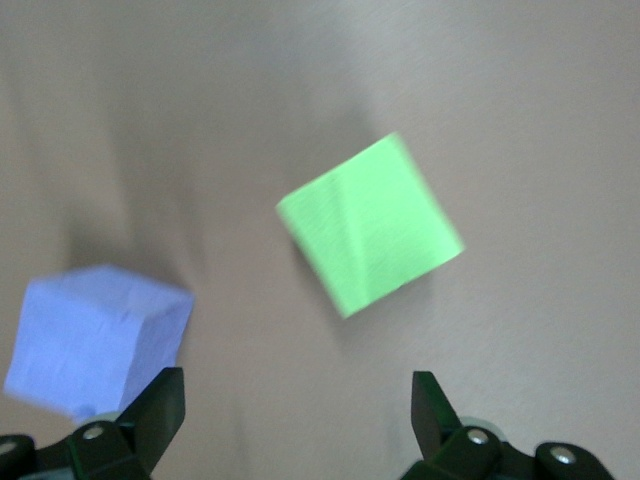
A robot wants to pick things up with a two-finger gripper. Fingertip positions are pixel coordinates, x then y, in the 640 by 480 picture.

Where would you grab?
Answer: [[301, 264], [437, 184]]

